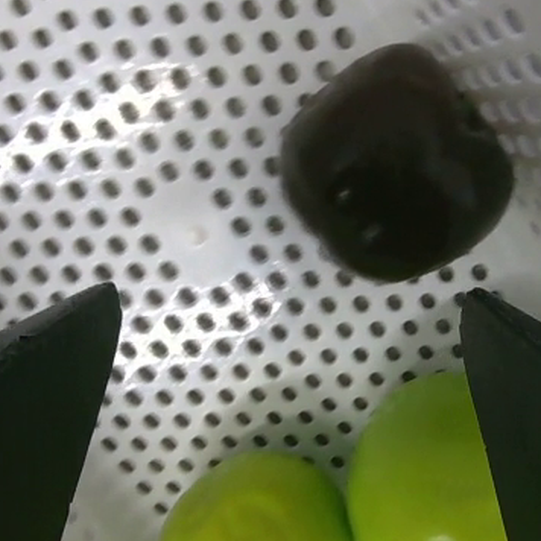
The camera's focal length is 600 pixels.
gripper lateral delta to the green fruit at pixel (259, 529) (metres; count right as positive)	-0.009
